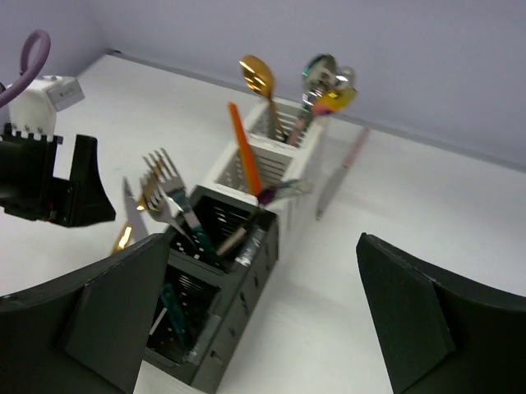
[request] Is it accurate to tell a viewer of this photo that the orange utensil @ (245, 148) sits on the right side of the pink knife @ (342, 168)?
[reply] no
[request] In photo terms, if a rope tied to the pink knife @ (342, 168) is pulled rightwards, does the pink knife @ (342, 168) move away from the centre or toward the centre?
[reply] away from the centre
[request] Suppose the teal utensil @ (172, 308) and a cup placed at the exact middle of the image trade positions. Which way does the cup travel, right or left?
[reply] left
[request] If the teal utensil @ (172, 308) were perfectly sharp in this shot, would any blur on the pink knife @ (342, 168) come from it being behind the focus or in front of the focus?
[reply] behind the focus
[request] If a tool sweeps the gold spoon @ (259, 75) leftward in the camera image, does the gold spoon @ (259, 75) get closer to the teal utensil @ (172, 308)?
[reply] yes
